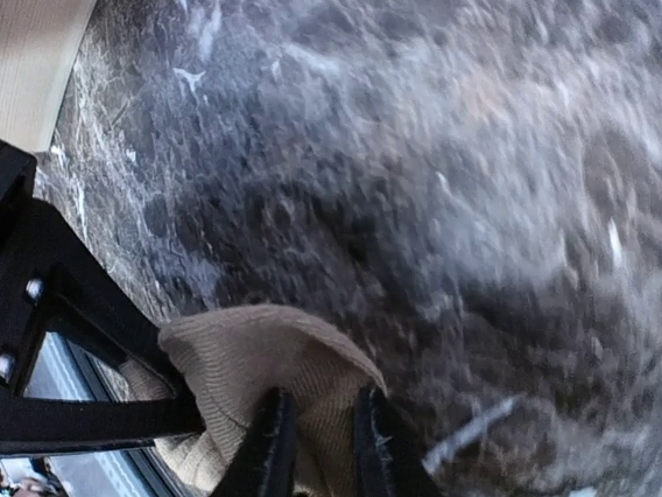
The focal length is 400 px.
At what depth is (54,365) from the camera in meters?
0.271

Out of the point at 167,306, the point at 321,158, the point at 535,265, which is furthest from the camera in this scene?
the point at 167,306

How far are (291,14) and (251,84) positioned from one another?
0.022 metres

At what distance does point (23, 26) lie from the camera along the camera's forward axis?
12.8 centimetres

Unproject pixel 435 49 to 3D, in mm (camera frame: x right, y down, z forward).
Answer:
(21, -39, 70)

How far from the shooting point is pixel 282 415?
7.6 cm

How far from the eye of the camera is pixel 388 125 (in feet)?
0.258

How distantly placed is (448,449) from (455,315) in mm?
34

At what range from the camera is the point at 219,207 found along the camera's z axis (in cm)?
11.2

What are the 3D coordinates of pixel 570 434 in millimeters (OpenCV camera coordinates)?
(49, 38, 66)

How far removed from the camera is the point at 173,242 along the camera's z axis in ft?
0.425

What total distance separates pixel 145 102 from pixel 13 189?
6.9 cm

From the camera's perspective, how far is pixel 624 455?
0.195ft

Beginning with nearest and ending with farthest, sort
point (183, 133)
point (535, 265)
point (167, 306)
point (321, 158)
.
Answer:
1. point (535, 265)
2. point (321, 158)
3. point (183, 133)
4. point (167, 306)

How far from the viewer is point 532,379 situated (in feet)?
0.230

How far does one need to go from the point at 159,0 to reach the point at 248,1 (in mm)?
51

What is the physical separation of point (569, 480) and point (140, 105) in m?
0.173

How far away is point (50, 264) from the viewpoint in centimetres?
8.4

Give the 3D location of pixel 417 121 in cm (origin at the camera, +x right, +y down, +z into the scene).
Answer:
(1.7, -2.5, 7.5)

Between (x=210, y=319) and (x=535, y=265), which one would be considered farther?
(x=210, y=319)

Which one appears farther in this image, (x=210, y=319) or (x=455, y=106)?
(x=210, y=319)

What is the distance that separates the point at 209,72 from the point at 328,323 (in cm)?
7.9

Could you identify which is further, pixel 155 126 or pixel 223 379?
pixel 155 126
